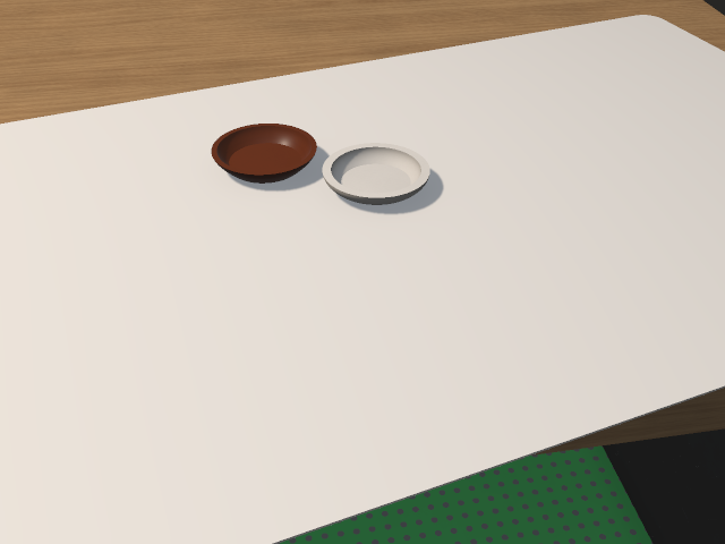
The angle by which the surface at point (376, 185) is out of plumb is 90°.
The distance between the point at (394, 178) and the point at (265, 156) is 7 cm.
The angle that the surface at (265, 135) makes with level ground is 50°.
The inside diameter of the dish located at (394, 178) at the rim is 4 cm.
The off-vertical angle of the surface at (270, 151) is 90°.
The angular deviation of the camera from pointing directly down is 53°.
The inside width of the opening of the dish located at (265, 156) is 5 cm.
